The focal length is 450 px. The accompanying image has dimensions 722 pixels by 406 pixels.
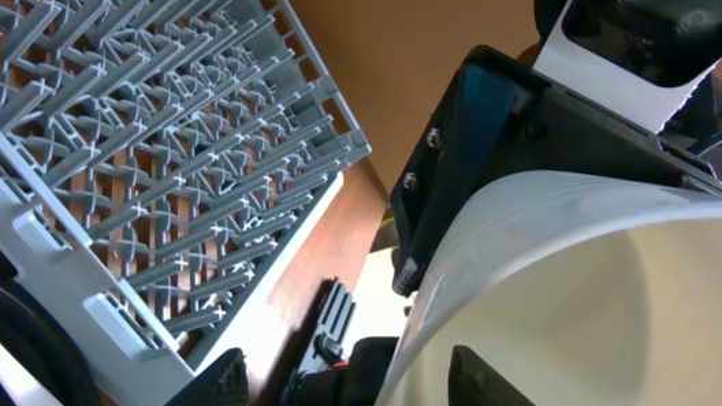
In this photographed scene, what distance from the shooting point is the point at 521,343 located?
144 mm

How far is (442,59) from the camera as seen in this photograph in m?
0.70

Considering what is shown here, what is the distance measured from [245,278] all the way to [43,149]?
0.669 ft

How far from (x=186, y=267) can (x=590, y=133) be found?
0.41 m

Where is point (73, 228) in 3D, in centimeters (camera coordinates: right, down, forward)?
(-18.7, 1.7, 28.2)

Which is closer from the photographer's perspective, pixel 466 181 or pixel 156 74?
pixel 466 181

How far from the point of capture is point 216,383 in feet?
0.24

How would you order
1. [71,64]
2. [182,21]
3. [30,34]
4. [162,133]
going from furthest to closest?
[182,21] → [162,133] → [71,64] → [30,34]

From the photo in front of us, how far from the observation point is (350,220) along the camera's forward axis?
0.79 metres

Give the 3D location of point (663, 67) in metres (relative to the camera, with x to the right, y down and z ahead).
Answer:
(0.096, -0.043, 0.142)

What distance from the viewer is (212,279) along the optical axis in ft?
1.50

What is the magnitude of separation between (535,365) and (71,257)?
11.67 inches

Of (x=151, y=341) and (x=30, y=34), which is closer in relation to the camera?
(x=151, y=341)

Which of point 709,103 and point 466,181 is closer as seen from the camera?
point 466,181

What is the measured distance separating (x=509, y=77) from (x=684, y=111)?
123mm

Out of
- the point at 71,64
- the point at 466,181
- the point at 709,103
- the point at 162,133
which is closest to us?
the point at 466,181

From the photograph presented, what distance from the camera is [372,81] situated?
0.74 metres

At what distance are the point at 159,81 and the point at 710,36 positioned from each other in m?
0.51

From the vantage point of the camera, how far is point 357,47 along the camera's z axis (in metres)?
0.71

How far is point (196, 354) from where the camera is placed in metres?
0.42

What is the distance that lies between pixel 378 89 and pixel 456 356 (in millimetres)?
693

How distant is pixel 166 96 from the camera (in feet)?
1.64

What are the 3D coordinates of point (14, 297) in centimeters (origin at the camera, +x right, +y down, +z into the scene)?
(-24.8, 6.8, 30.8)
